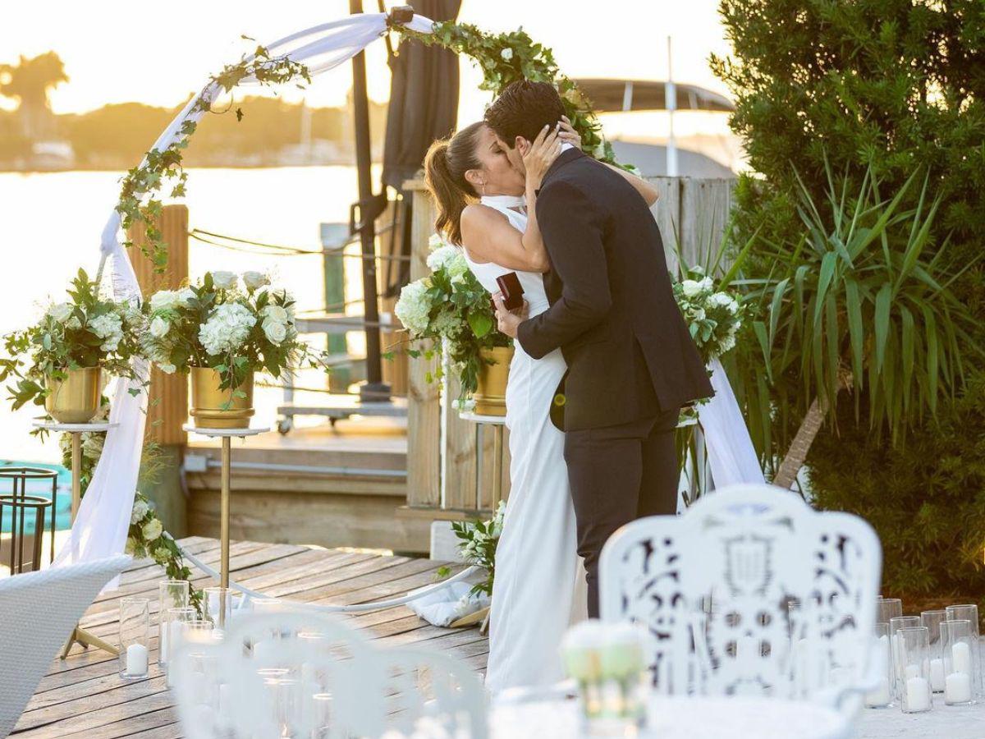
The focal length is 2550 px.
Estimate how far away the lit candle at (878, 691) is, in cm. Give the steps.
Edge pixels: (882, 678), (882, 708)
Real size ≈ 8.0 cm
Size in the image = 708 - 678 = 30 px
Distance from the camera = focal length * real size / size in the image = 2550 * 8.0 / 30 = 680.0 cm
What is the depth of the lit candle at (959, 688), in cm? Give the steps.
Edge pixels: (957, 671), (957, 704)
Real size ≈ 9.0 cm
Size in the image = 704 - 671 = 33 px
Distance from the camera = focal length * real size / size in the image = 2550 * 9.0 / 33 = 695.5 cm
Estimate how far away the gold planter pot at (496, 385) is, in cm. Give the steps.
Edge pixels: (497, 346), (488, 416)
Real size ≈ 22.2 cm
Size in the image = sqrt((497 - 488)^2 + (416 - 346)^2) = 71 px
Distance from the camera = focal length * real size / size in the image = 2550 * 22.2 / 71 = 797.3 cm
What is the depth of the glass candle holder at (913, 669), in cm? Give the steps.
Edge pixels: (911, 626), (915, 712)
Real size ≈ 22.9 cm
Size in the image = sqrt((915 - 911)^2 + (712 - 626)^2) = 86 px
Distance from the camera = focal length * real size / size in the image = 2550 * 22.9 / 86 = 679.0 cm
